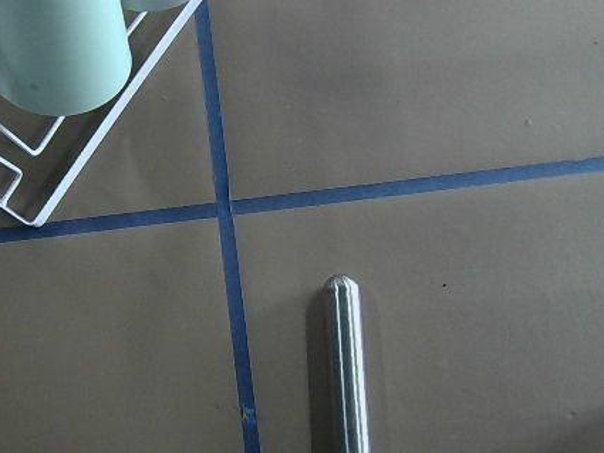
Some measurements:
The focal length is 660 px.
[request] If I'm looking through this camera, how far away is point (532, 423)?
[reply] 42.5 cm.
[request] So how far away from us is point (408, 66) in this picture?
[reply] 44.7 cm.
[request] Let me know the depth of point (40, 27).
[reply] 29.6 cm.
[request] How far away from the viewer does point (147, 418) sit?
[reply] 41.1 cm.
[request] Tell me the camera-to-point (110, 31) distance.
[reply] 31.8 cm.
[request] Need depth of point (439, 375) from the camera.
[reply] 42.5 cm.
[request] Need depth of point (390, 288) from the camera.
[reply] 43.0 cm.
